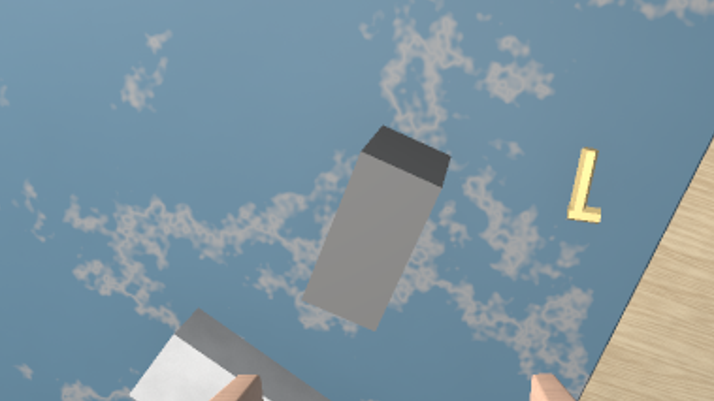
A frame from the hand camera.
Q1. aim check on the block at (375, 226), tolerance 4 cm
Return JSON.
A1. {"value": true}

Q2. How far to the left or right of where the gripper is pointing is the hex key at (583, 189) in centimetres? Return JSON. Count right as positive.
A2. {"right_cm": 9.7}

Q3. Fingertips to pixel (671, 132): how far in centimetres? Return JSON.
A3. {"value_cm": 24.1}

Q4. Please report the left/right offset of pixel (481, 81) from the gripper. Measure in centimetres. Return JSON. Positive means right.
A4. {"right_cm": 3.8}

Q5. How far does the arm still need to advance before the fingertips are even with the hex key at (583, 189) in centimetres? Return JSON.
A5. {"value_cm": 18.5}

Q6. Straight-line distance, gripper fingertips to pixel (117, 49) in centimetres? Return JSON.
A6. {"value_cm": 28.8}

